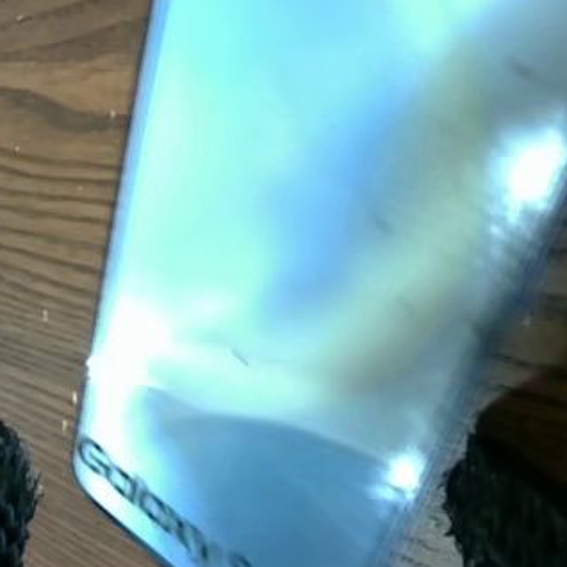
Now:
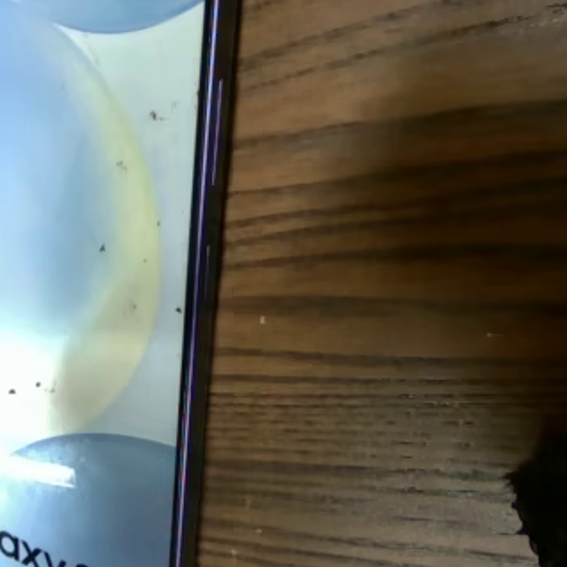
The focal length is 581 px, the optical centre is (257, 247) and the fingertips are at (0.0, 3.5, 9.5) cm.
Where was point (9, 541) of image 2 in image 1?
[154, 503]
